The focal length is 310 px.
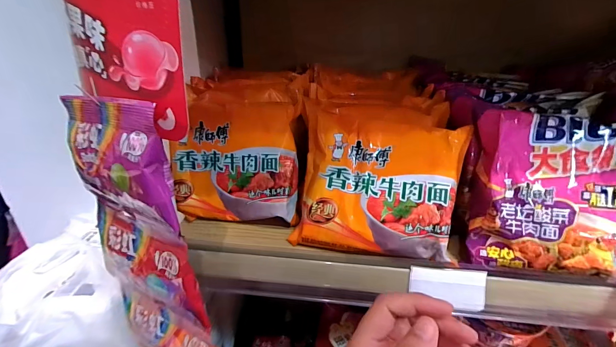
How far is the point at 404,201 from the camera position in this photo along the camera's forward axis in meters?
0.30

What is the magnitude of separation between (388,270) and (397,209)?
0.07m

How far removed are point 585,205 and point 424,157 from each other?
0.470 feet

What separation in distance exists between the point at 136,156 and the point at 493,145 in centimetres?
31.0

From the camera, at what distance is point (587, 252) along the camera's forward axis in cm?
27.6

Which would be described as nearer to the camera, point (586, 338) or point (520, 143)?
point (520, 143)

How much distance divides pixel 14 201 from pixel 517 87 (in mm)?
860

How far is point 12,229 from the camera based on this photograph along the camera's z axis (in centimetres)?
67.8

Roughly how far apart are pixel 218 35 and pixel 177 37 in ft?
1.14

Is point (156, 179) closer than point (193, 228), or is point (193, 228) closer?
point (156, 179)

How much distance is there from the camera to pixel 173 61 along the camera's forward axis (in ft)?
0.67

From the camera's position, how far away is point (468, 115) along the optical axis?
1.065ft

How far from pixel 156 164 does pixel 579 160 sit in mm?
364

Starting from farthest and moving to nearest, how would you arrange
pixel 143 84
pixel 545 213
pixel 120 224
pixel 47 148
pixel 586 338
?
pixel 47 148
pixel 586 338
pixel 120 224
pixel 545 213
pixel 143 84

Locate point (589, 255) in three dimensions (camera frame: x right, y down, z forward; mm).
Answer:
(251, 73, 276)

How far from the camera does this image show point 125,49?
0.21 meters

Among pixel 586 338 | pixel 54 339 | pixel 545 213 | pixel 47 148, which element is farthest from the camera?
pixel 47 148

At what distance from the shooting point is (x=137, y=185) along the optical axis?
0.23m

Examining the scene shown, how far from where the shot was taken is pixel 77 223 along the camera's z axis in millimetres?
554

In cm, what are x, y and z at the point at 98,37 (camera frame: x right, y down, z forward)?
(-14.4, -9.3, 21.2)

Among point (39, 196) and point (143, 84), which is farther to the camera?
point (39, 196)

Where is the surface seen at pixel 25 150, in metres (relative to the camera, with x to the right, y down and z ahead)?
(-0.512, -0.041, 0.560)

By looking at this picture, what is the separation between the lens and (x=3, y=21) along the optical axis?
0.62 m
